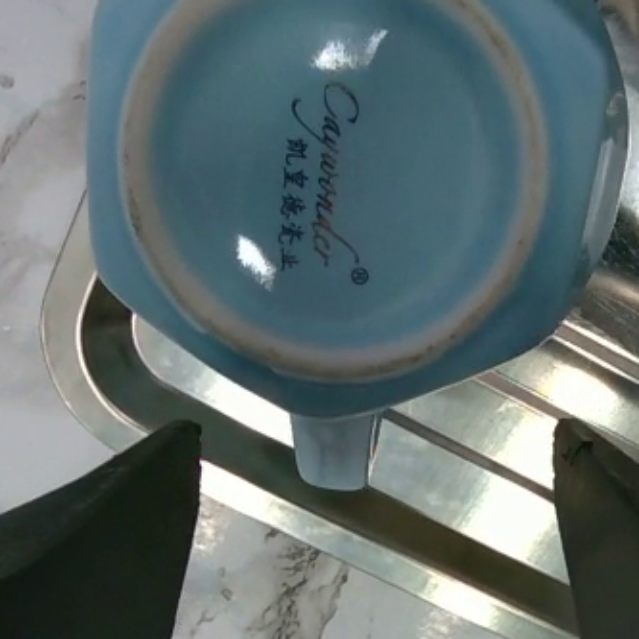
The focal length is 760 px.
- Estimate the straight-line distance from the gripper tips to the pale blue mug @ (359, 112).
- 8.1 cm
